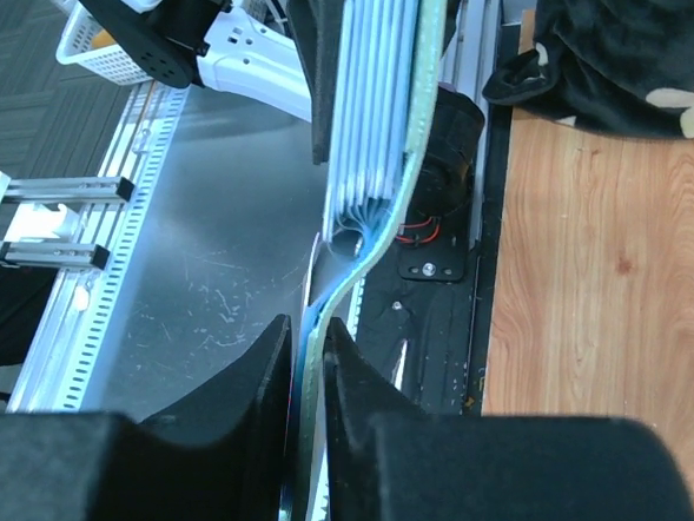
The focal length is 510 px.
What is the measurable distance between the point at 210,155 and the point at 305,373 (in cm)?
65.8

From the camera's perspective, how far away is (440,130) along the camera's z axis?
1.454 ft

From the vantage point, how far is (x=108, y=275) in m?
0.696

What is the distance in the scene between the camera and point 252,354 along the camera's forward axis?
10.9 cm

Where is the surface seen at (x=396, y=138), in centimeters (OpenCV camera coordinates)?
(1.0, -2.4, 10.1)

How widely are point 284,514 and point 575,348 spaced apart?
41.7 cm

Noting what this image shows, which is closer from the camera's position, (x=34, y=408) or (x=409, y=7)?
(x=409, y=7)

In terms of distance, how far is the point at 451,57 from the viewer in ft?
2.140

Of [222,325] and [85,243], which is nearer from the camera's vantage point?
[222,325]

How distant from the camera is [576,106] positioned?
0.544 m

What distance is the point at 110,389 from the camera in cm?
61.7

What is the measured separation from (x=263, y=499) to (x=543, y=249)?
47.1 cm

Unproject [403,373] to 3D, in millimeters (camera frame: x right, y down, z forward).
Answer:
(56, 112, 509)

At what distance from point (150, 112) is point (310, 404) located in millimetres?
803

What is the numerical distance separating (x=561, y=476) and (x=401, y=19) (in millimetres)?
90

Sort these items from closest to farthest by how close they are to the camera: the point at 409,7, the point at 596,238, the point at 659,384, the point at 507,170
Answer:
the point at 409,7
the point at 659,384
the point at 596,238
the point at 507,170

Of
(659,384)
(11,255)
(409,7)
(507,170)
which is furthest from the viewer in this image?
(11,255)

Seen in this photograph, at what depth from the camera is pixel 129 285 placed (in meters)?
0.674

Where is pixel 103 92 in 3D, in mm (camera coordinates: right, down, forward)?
(-1111, -764, 2258)

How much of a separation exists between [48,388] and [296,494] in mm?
668

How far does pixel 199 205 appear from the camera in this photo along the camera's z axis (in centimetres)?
69.0

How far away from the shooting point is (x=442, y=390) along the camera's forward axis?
1.615 ft

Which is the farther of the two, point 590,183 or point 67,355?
point 67,355
